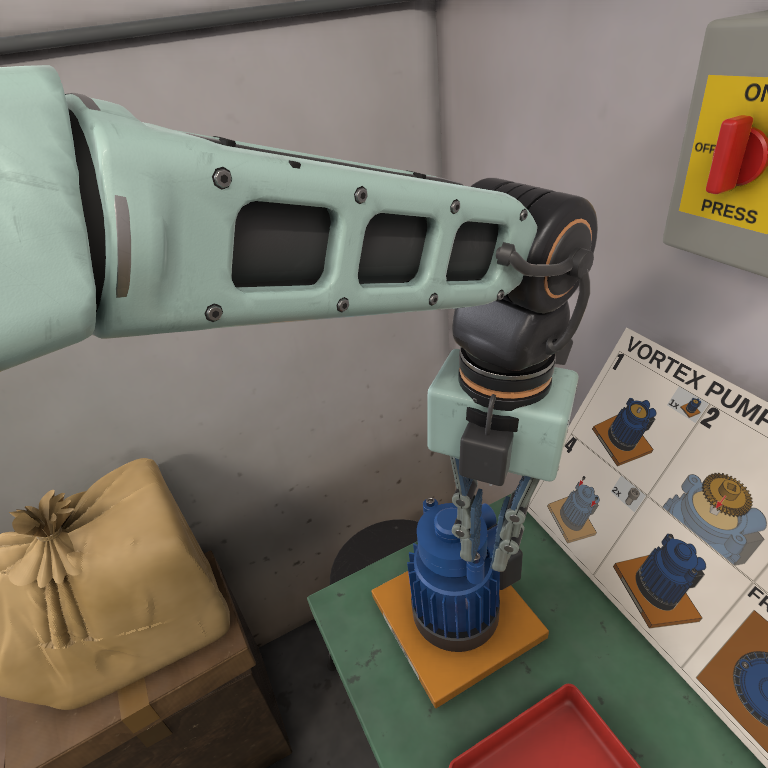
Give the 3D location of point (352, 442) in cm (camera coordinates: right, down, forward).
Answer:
(-7.7, 14.2, 128.2)

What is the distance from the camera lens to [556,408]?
340 millimetres

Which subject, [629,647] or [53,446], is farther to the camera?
[53,446]

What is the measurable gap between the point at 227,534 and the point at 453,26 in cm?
112.2

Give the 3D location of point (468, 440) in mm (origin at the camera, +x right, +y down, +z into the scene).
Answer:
(56, 37, 347)

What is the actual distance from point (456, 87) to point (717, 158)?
0.58m

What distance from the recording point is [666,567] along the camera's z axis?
2.002 ft

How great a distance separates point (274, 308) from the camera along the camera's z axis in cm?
17.8

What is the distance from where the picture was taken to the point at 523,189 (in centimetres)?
28.9

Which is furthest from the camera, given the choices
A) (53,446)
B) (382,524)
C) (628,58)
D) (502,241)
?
(382,524)

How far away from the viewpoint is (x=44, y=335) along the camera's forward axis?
124 mm

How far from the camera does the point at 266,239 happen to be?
6.84 inches

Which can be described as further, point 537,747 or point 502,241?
point 537,747

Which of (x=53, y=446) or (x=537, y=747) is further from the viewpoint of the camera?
(x=53, y=446)

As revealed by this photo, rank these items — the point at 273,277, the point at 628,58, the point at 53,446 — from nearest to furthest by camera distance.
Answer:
the point at 273,277 < the point at 628,58 < the point at 53,446

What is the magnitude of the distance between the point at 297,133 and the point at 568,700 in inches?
35.19

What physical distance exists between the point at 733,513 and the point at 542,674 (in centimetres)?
27.6

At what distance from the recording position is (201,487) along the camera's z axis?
1141mm

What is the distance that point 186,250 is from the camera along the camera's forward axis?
0.15 metres

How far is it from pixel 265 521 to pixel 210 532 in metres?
0.13

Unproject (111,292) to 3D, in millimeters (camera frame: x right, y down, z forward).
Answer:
(-72, -24, 139)

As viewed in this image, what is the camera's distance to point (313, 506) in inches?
52.23

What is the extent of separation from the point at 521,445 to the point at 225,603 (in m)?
0.88
